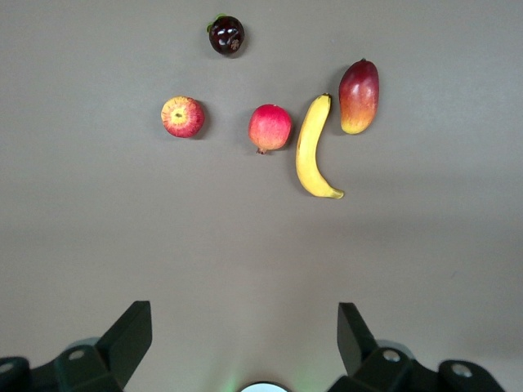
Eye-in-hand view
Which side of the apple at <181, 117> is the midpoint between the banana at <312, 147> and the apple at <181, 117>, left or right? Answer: Right
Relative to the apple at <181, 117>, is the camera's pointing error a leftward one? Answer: No
